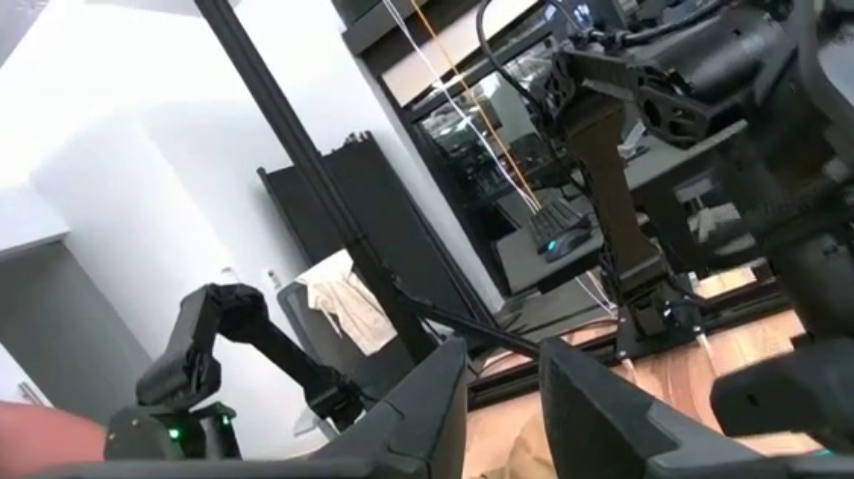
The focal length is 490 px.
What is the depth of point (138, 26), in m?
3.097
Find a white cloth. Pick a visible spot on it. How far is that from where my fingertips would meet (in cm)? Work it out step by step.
Where the fingertips would meet: at (510, 357), depth ~ 10.9 cm
White cloth: at (340, 296), depth ~ 203.1 cm
Ahead = object depth - fingertip depth = 203.1 - 10.9 = 192.2 cm
Right of the fingertips ~ -51.5 cm
Down from the fingertips ~ 7.7 cm
Total distance = sqrt(ahead**2 + right**2 + down**2) = sqrt(192.2**2 + (-51.5)**2 + 7.7**2) = 199.1 cm
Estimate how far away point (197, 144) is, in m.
3.136
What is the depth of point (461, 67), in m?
3.416
